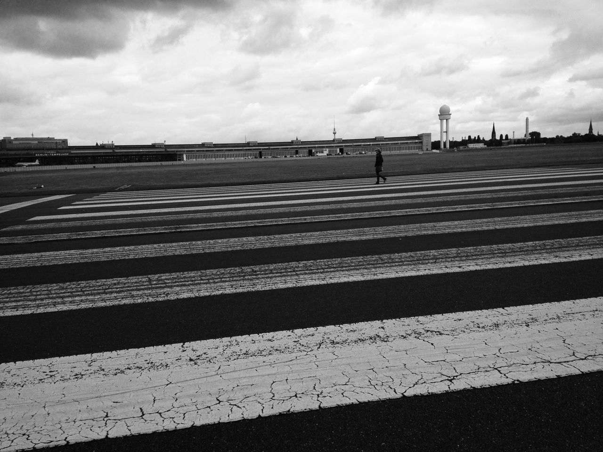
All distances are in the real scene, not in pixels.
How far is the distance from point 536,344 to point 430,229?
4.15 metres

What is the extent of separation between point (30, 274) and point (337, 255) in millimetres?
3746

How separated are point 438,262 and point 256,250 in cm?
246

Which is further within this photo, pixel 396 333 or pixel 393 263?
pixel 393 263

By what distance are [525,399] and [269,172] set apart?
28956 millimetres

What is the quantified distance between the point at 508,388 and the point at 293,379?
1.23m

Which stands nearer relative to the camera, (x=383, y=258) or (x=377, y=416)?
(x=377, y=416)

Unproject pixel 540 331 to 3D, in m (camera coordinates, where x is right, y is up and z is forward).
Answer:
(1.72, -0.76, 3.08)

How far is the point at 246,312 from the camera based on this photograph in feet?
12.0

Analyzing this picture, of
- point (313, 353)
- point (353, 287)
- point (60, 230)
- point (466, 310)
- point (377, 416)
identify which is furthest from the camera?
point (60, 230)

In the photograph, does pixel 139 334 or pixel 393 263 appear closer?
pixel 139 334

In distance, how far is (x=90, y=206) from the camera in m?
12.1

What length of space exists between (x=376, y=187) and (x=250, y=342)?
12070 millimetres

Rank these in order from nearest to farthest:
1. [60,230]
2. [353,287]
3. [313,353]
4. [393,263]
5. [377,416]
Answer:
[377,416], [313,353], [353,287], [393,263], [60,230]

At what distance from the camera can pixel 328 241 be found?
639cm

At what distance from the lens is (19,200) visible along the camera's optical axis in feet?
47.9

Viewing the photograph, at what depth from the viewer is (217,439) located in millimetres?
2090

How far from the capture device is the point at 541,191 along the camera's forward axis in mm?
11055

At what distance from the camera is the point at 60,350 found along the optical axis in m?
3.10

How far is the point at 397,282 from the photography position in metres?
4.29

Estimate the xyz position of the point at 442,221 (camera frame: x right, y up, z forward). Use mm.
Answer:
(2502, 88, 7621)

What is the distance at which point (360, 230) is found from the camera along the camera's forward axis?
714 cm

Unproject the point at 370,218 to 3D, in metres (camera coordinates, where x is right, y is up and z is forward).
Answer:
(1.33, 0.15, 8.34)
